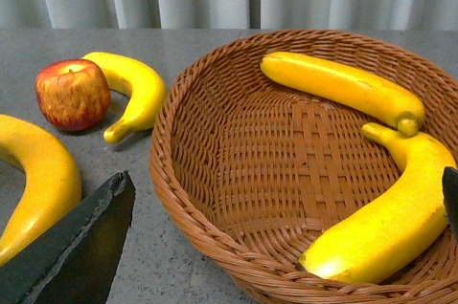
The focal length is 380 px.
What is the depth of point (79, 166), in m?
0.34
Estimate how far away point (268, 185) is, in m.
0.31
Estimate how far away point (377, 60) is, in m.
0.41
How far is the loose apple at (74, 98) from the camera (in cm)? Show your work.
Actual size ~ 7.3 cm
Endpoints: (65, 61), (82, 130)
Apparent size = sqrt((82 - 65)**2 + (130 - 61)**2) = 71 px
Depth = focal length * actual size / apparent size = 380 * 7.3 / 71 = 39.1 cm
